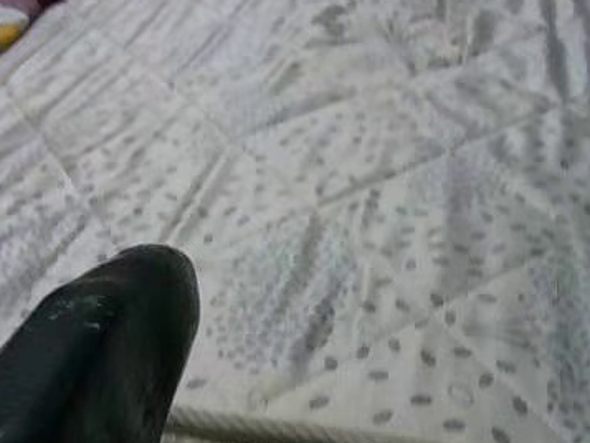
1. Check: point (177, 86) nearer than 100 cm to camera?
yes
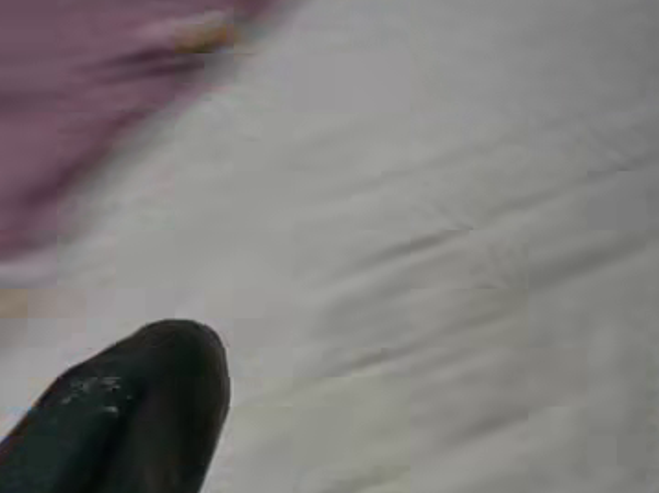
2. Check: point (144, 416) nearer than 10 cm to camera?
yes
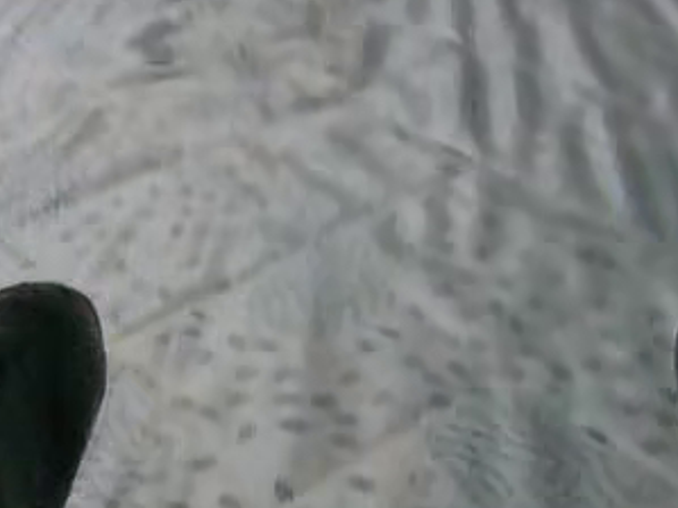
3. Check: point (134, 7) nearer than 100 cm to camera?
yes
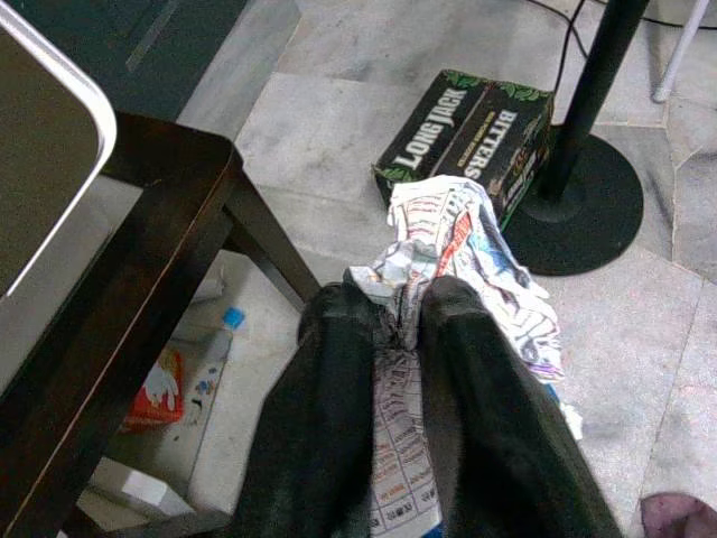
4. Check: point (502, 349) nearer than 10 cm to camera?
yes
